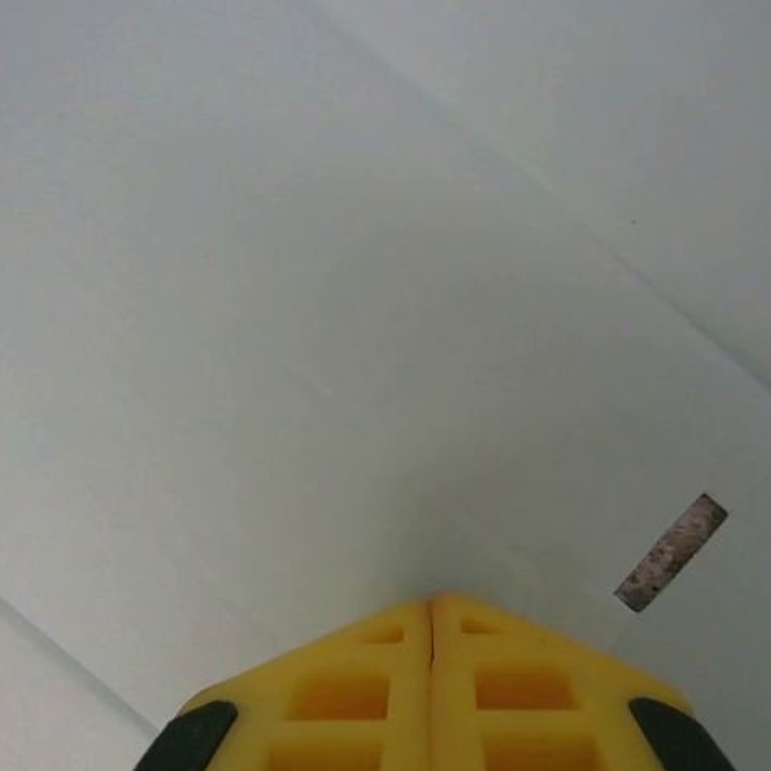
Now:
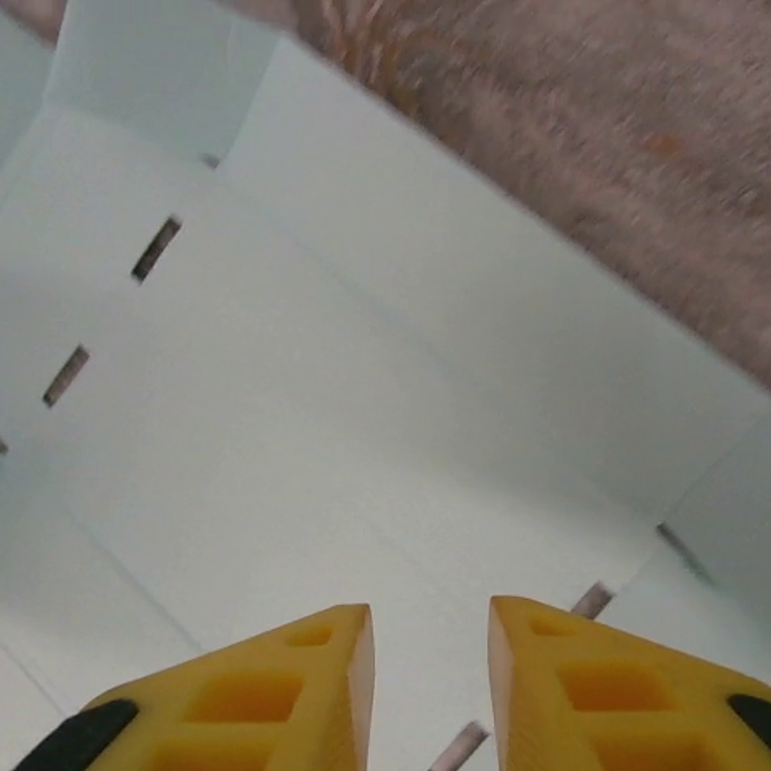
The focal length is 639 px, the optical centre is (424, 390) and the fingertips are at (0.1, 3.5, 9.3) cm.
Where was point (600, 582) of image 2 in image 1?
[707, 494]
